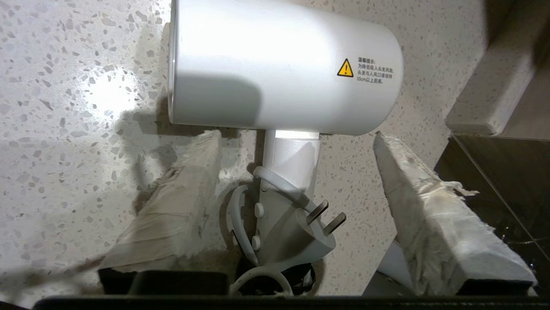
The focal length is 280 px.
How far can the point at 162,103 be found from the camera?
16.9 cm

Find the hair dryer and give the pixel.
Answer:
[283,64]
